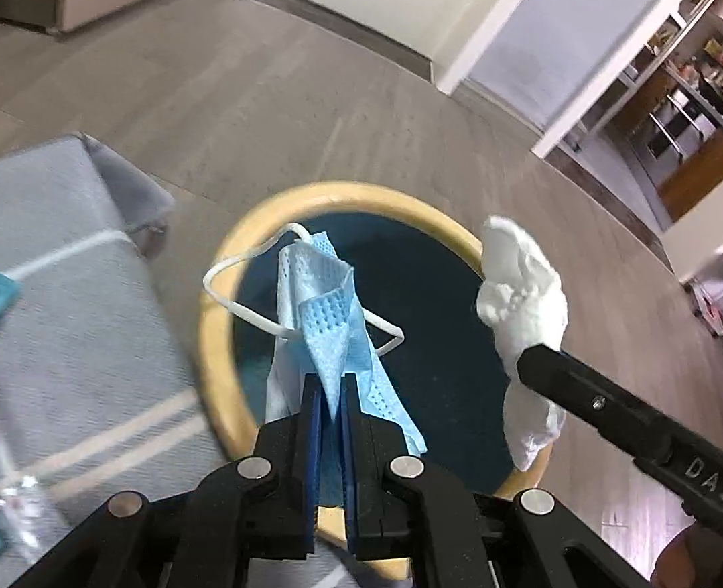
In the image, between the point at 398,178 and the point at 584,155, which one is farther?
the point at 584,155

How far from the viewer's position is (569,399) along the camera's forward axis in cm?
13.4

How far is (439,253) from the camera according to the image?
34.4 centimetres

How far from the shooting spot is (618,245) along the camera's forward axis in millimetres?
1301

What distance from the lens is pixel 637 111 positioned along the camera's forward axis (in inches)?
87.59

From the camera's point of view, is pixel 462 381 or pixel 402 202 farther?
pixel 462 381

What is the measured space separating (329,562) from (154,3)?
1257 millimetres

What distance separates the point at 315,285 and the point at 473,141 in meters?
1.121

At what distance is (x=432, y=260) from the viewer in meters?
0.351

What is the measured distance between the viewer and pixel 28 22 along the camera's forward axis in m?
0.557

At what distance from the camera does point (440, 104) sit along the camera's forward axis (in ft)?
3.786

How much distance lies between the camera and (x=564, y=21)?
0.964m

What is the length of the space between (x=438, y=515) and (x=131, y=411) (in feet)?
0.592

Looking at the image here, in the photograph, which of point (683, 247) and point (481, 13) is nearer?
point (481, 13)

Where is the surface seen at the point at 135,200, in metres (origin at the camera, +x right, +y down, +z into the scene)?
(-0.232, -0.097, 0.372)

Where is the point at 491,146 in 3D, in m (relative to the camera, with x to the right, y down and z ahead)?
(0.400, -0.444, 1.156)

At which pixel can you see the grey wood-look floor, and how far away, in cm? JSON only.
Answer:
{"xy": [269, 119], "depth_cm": 74.2}

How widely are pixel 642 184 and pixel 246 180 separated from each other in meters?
2.556
